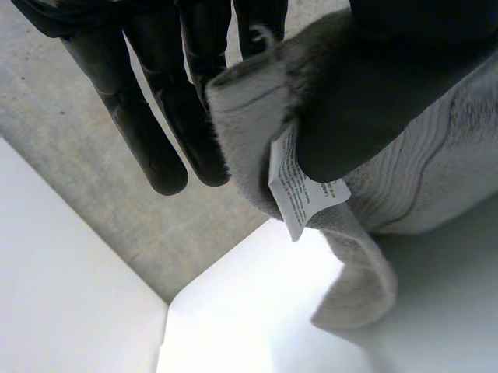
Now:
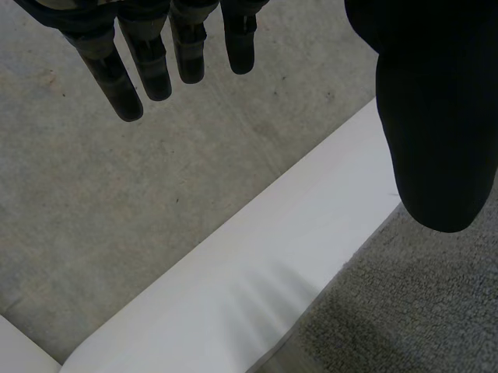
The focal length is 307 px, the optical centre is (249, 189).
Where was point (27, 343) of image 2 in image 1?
[145, 286]
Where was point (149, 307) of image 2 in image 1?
[237, 265]
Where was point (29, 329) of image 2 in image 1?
[145, 276]
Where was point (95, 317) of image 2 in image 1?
[190, 271]
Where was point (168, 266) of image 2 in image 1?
[247, 234]
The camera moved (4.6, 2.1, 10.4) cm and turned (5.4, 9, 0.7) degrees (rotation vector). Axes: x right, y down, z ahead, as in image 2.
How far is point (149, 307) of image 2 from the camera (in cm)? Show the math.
Same point in image 1: (237, 265)
Lens distortion: small
With the camera's turn undone = (237, 265) rotated by (-5.4, -9, -0.7) degrees = (188, 299)
Shift in x = 188 - 149 = 39 px
Pixels from centre = 188 - 249 = -61 px
Depth = (focal length * move right - pixels from centre * move ahead) / shift = (307 * 4.6 - (-61) * 10.4) / 39 = (1412.2 - (-634.4)) / 39 = 2046.6 / 39 = 52.5 cm
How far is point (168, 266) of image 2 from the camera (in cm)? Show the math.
Same point in image 1: (247, 234)
Lens distortion: small
With the camera's turn undone = (247, 234) rotated by (-5.4, -9, -0.7) degrees = (199, 265)
Shift in x = 199 - 168 = 31 px
Pixels from centre = 199 - 249 = -50 px
Depth = (focal length * move right - pixels from centre * move ahead) / shift = (307 * 4.6 - (-50) * 10.4) / 31 = (1412.2 - (-520)) / 31 = 1932.2 / 31 = 62.3 cm
